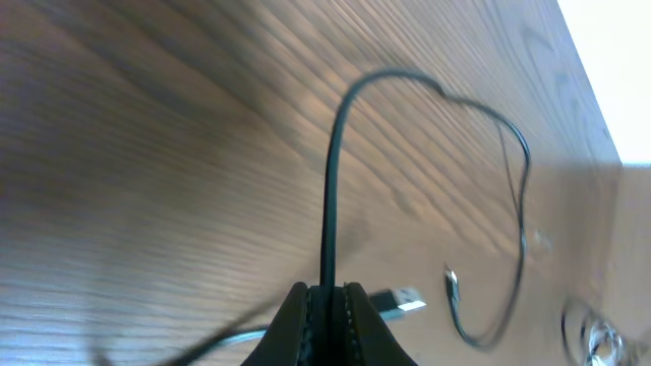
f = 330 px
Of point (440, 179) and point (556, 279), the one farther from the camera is point (556, 279).
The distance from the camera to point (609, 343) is 0.75 m.
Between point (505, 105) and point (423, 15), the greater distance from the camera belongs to point (505, 105).
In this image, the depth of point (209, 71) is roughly 0.14 m.
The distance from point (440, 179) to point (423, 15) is 0.13 m.
